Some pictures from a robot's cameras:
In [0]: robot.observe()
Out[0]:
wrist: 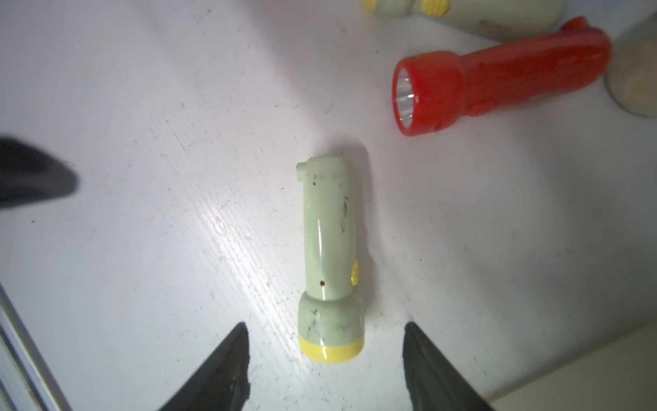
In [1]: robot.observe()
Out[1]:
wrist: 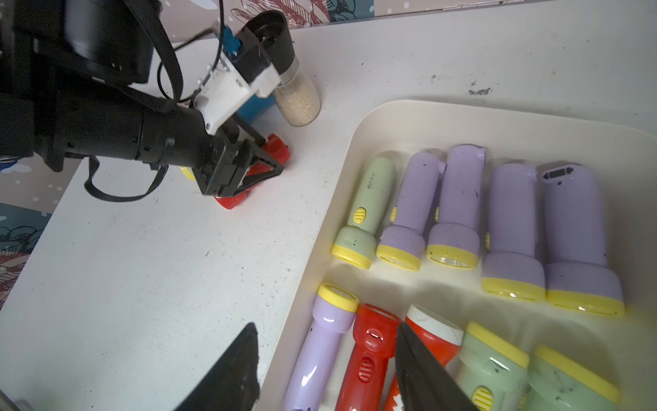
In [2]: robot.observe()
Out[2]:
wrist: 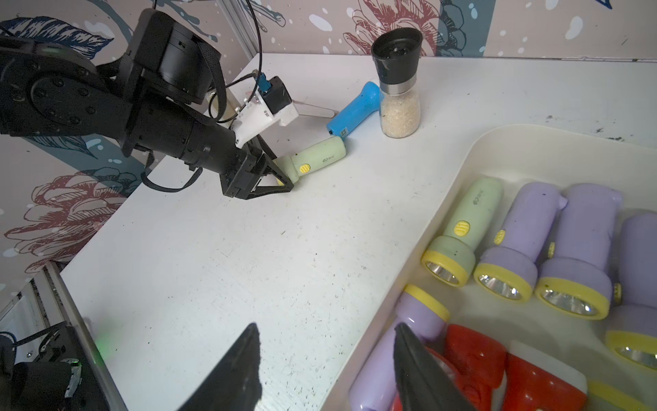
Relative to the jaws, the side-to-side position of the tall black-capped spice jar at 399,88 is 9.5 cm to the right.
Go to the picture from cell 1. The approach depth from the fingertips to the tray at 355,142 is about 19.0 cm.
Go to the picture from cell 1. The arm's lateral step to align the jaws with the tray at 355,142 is 2.9 cm to the right.
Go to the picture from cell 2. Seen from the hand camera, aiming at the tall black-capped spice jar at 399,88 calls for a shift up.
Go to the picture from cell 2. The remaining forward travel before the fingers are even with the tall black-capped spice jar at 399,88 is 28.3 cm.
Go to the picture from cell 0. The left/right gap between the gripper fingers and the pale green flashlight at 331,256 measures 0.2 cm to the right.
